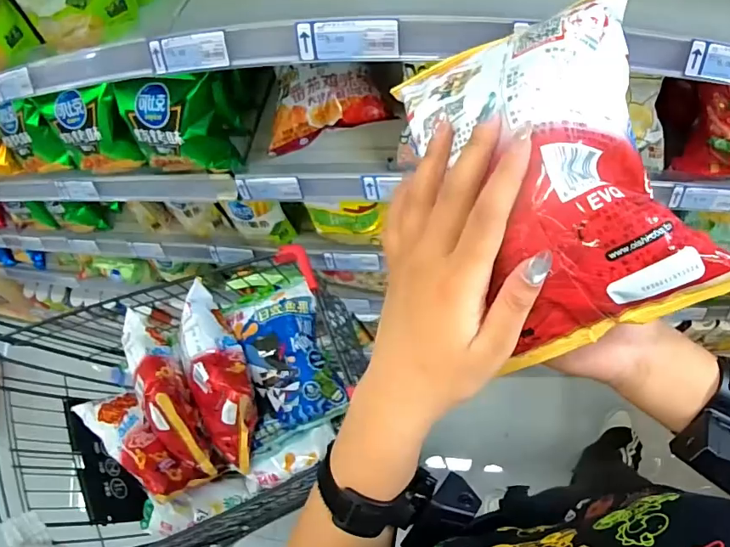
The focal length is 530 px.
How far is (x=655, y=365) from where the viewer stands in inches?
11.58

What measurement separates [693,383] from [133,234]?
0.997 meters

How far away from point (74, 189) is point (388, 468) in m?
0.767

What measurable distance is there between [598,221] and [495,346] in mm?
80

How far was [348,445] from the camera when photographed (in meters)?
0.302

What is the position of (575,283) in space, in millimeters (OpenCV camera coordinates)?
(102, 5, 242)

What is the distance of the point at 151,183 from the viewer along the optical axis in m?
0.752

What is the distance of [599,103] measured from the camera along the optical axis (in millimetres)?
250

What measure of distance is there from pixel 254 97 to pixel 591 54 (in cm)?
59.9

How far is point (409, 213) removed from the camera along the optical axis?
281 mm

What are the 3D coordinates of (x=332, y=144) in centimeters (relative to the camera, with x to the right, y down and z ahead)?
(-4.9, -16.7, 68.5)

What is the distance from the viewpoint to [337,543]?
1.028ft

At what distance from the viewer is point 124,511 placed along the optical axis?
84.6 cm

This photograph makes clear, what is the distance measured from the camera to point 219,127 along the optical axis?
2.136 ft

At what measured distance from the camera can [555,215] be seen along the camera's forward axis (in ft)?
0.764

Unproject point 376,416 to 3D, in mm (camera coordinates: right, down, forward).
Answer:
(3, 77, 282)
